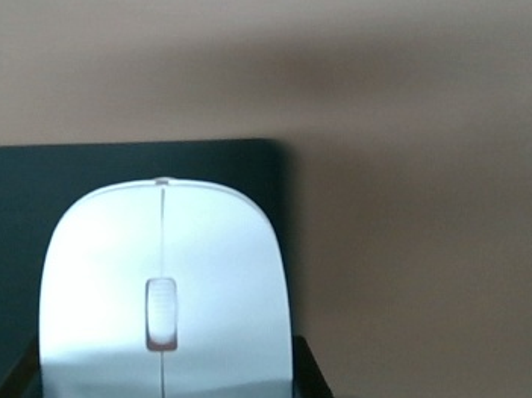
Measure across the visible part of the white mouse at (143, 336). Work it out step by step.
Actual span ≈ 5.9 cm
Edge pixels: (39, 338), (289, 335)
Apparent span = √((289 - 39)² + (338 - 335)²) = 250 px
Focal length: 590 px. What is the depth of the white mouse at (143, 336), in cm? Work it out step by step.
Depth = focal length × actual span / apparent span = 590 × 5.9 / 250 = 13.9 cm
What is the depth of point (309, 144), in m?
0.243
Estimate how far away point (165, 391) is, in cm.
13.7
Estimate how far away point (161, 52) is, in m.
0.241
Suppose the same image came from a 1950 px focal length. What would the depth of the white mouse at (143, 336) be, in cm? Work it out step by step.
Depth = focal length × actual span / apparent span = 1950 × 5.9 / 250 = 46.0 cm
